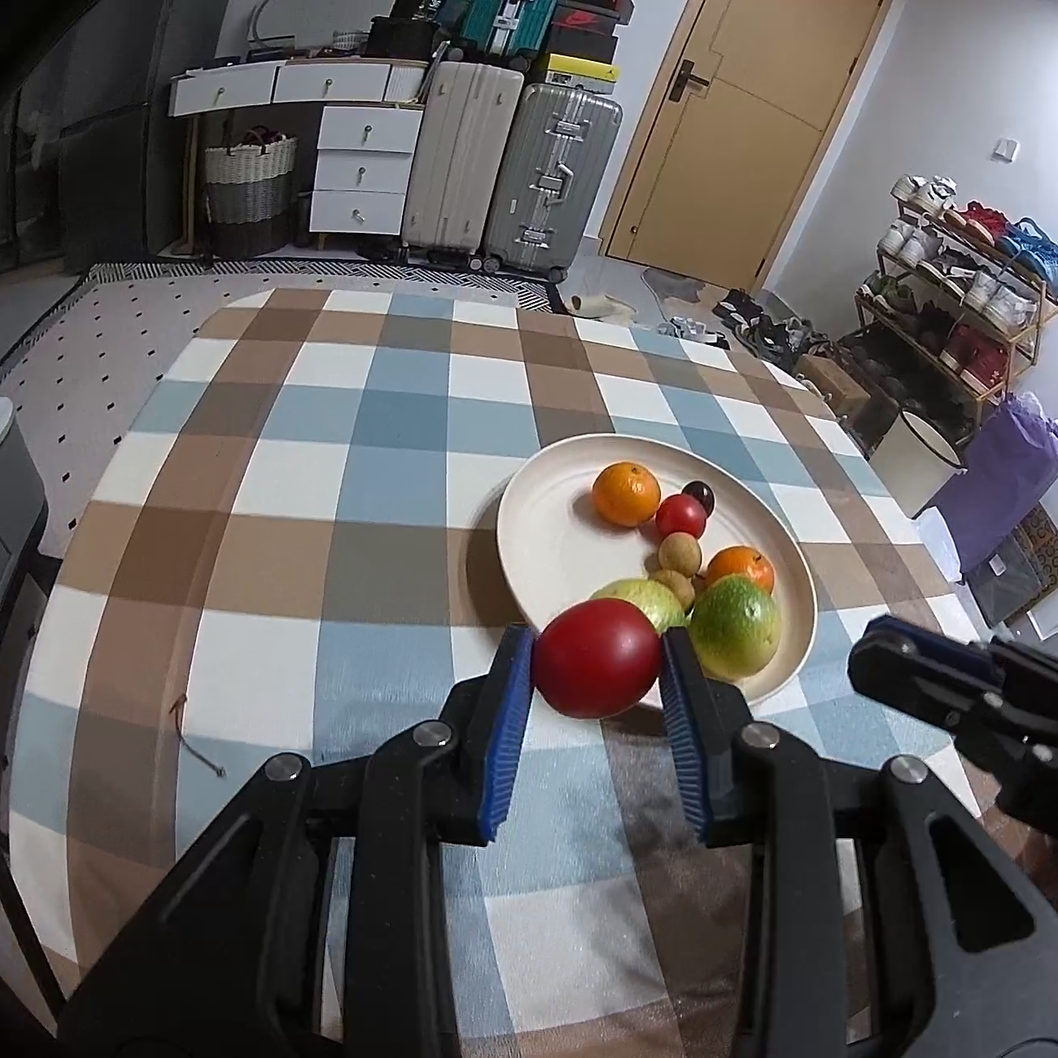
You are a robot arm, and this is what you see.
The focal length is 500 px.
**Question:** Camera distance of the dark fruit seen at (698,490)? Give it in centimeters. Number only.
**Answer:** 32.7

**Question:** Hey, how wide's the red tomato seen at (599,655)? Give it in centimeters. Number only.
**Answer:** 3.2

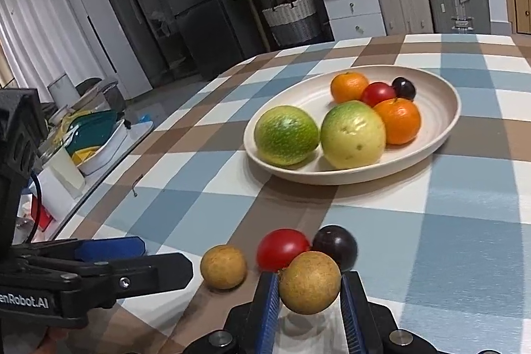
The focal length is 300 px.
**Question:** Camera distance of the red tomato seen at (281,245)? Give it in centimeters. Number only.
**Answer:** 16.6

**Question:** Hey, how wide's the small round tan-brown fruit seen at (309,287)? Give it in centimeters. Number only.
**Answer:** 2.7

